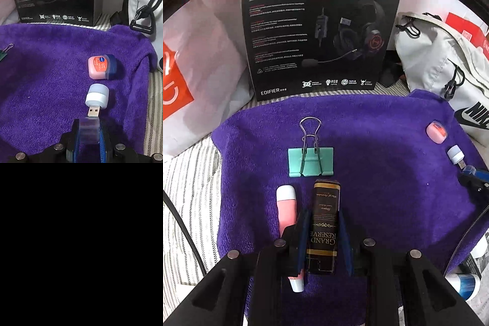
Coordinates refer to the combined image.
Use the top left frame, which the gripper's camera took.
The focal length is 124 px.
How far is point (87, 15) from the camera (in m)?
0.22
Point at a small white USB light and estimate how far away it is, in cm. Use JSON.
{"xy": [97, 96], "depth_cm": 12.3}
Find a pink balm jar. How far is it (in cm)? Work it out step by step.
Position in the image: (101, 67)
Edge pixels: (88, 68), (117, 66)
Apparent size = √((117 - 88)² + (68 - 66)²) = 29 px
Physical size ≈ 3.7 cm
Distance from the camera = focal length · physical size / apparent size = 124 · 3.7 / 29 = 15.8 cm
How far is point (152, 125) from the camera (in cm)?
13.4
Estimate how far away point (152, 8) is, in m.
0.10
